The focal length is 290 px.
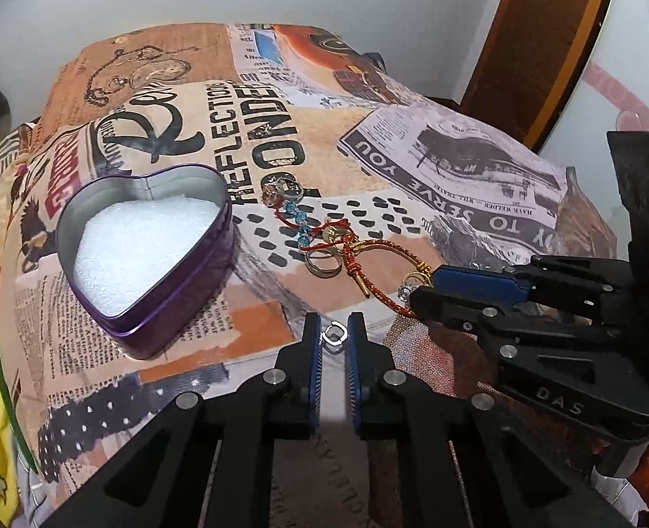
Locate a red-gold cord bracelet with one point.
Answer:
[372, 272]

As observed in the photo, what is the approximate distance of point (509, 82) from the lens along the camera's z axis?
4.325 feet

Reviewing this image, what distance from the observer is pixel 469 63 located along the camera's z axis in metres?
1.540

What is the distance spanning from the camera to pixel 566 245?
0.175 metres

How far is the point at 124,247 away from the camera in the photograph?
11.7cm

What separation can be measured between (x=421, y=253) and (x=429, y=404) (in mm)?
138

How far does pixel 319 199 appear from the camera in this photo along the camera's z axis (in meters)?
0.202

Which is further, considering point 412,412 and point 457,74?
point 457,74

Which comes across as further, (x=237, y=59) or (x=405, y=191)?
(x=237, y=59)

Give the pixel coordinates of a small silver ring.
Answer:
(333, 334)

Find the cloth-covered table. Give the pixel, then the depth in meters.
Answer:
[380, 146], 0.252 meters

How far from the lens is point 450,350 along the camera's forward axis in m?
0.145

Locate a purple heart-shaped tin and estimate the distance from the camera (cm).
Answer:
(149,247), 11.9 cm

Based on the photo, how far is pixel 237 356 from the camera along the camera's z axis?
0.391ft

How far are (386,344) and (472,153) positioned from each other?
24.2cm

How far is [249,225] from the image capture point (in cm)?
17.4

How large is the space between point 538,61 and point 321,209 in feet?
6.494

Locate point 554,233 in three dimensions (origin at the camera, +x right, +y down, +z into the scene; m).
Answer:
(0.194, -0.024, 0.181)

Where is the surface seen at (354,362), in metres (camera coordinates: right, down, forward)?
(0.010, 0.034, 0.093)

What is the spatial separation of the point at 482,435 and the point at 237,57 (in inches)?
25.98

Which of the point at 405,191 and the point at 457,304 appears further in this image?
the point at 405,191
